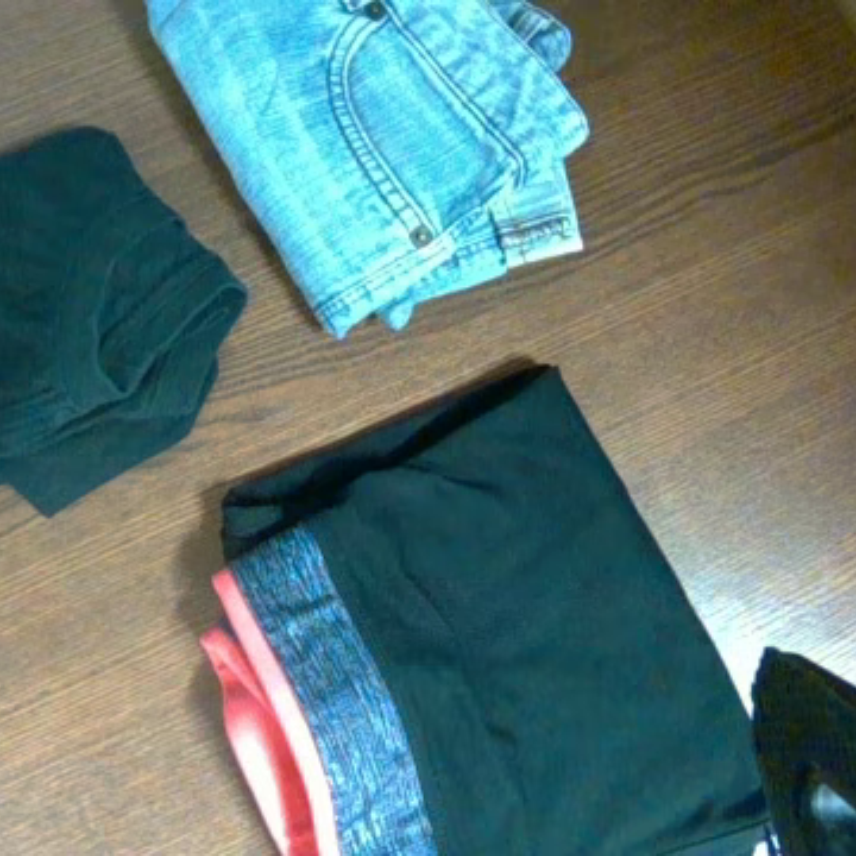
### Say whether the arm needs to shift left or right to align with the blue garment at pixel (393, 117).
right

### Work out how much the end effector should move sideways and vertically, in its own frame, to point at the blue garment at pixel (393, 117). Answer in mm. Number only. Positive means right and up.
(29, 53)

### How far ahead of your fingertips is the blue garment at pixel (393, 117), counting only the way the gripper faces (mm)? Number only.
305

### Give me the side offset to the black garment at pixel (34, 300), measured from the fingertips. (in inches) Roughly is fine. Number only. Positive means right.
-5

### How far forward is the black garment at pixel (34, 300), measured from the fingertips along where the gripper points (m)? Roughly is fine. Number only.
0.26

